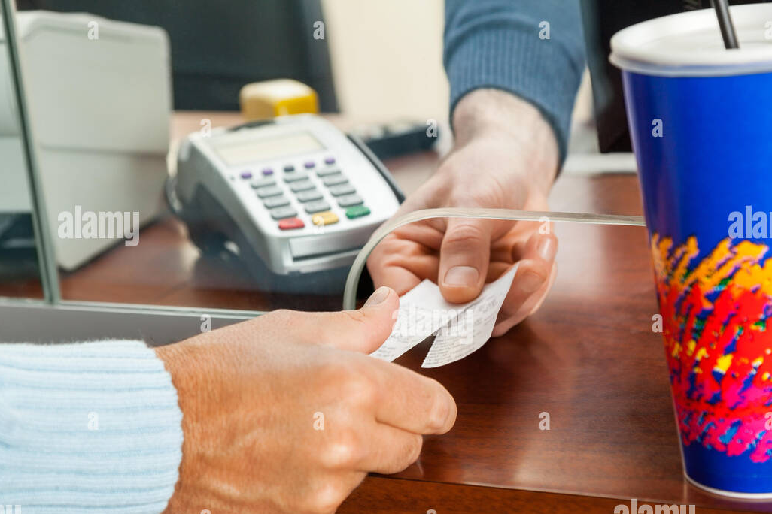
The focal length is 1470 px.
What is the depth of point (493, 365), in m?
0.64
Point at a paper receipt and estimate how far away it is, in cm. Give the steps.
Pixel: (445, 322)
Opposite edges: (372, 352), (510, 288)
Span in pixels = √((510 - 372)² + (352 - 288)²) = 152 px
True span ≈ 6.5 cm
Distance from the camera = focal length × true span / span in pixels = 1470 × 6.5 / 152 = 62.9 cm
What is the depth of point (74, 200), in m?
0.78
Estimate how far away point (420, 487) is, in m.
0.55
